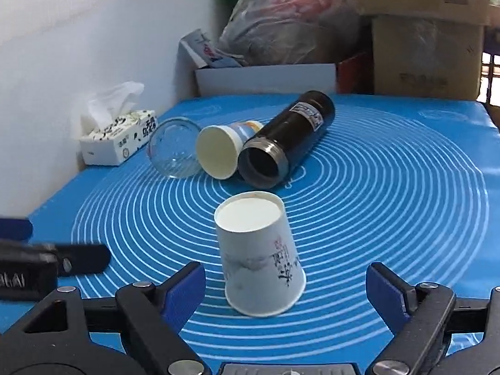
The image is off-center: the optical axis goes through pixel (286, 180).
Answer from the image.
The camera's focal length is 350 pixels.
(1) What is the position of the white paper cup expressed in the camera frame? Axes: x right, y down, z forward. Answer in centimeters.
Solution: (-2.1, 4.8, 24.2)
